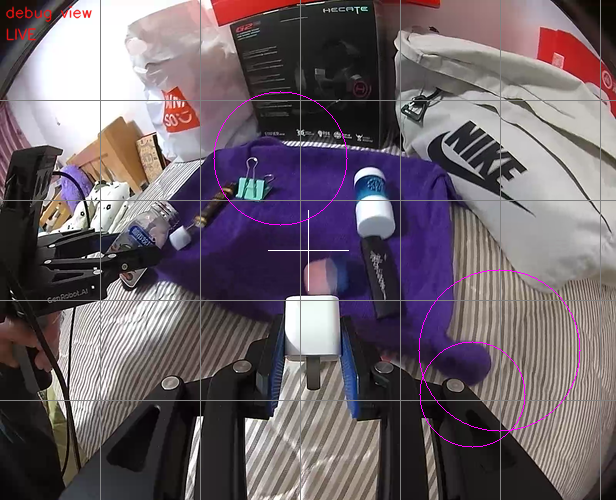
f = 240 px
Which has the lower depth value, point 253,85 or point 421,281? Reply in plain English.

Point 421,281 is closer to the camera.

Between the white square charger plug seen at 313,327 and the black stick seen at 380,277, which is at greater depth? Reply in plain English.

The black stick.

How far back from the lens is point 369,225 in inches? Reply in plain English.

Point 369,225 sits about 8.2 in away.

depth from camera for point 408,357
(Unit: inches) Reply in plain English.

6.5 in or so.

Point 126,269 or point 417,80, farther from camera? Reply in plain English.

Farther: point 417,80

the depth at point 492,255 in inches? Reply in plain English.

The depth is 7.9 in.

